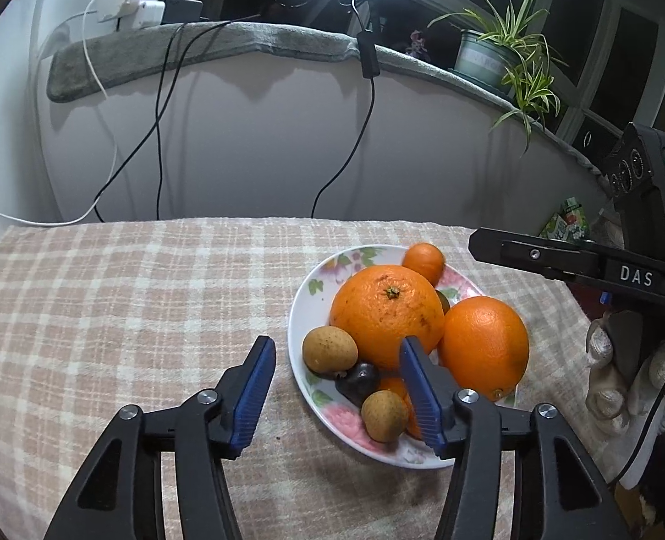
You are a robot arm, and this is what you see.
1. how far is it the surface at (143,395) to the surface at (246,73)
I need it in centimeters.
35 centimeters
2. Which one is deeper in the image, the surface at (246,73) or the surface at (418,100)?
The surface at (418,100)
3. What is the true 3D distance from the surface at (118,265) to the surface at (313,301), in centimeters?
17 centimeters
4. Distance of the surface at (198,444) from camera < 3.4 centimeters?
Nope
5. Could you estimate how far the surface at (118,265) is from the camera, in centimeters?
19 centimeters
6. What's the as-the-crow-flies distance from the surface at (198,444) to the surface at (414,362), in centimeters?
8 centimeters
